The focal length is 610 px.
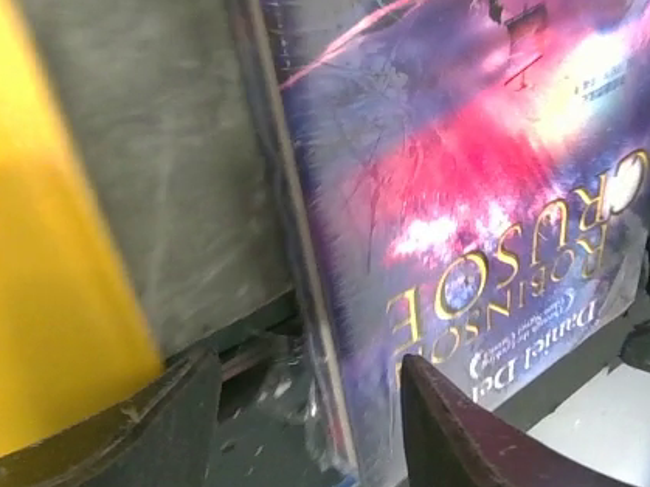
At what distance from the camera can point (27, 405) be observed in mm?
120

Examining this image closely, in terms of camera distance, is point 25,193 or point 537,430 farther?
point 537,430

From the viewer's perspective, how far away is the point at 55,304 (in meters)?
0.12

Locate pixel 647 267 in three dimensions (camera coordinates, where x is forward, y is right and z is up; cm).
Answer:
(28.6, 15.4, -1.1)

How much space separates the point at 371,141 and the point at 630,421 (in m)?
0.33

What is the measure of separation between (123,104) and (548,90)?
0.367 feet

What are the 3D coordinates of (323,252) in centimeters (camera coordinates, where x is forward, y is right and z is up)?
(14.7, 0.0, -0.2)

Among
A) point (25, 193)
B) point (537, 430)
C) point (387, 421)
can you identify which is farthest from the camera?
point (537, 430)

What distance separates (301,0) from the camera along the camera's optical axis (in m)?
0.12

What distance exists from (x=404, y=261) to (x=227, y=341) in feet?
0.17

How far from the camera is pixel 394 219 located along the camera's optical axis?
154 mm

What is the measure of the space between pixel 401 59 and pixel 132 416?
0.09 m

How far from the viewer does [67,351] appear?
0.12m

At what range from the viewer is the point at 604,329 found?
0.963ft

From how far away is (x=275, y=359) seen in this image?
17.7cm

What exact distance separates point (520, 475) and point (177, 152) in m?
0.10

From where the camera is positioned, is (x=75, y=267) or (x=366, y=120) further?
(x=366, y=120)

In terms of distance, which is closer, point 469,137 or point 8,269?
point 8,269

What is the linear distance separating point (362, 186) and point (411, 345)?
5.6cm

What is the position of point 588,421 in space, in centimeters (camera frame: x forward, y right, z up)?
(33.3, 14.9, -10.0)

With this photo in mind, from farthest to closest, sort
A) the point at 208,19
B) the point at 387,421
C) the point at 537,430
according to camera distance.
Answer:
the point at 537,430
the point at 387,421
the point at 208,19

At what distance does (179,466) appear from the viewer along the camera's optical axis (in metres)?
0.11

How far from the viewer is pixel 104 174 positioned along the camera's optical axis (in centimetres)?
12.7
